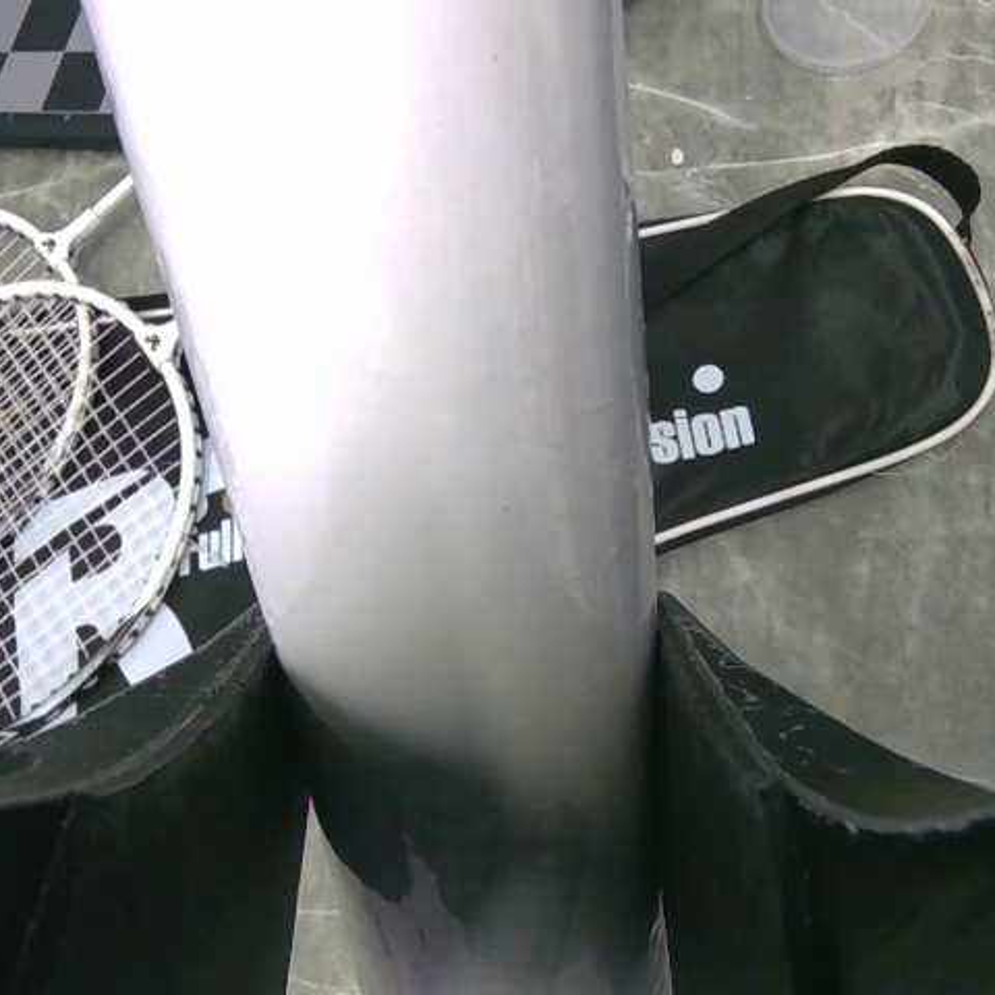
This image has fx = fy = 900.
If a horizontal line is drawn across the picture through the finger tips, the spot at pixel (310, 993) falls below it.
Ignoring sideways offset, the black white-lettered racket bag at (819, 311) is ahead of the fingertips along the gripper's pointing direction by 17 centimetres.
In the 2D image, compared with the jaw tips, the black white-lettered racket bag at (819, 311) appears higher.
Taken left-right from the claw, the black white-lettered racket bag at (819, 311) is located 11 centimetres right.
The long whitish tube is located 9 centimetres from the end effector's fingertips.
